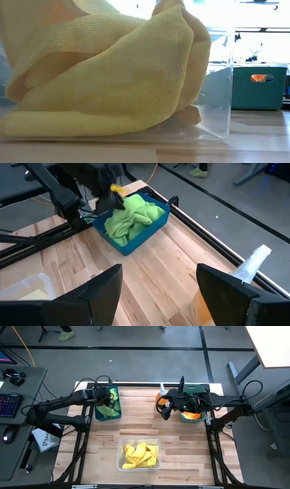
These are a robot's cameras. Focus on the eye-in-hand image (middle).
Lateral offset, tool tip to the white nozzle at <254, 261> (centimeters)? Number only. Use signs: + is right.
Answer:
13.7
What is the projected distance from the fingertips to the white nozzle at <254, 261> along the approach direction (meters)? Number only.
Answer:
0.088
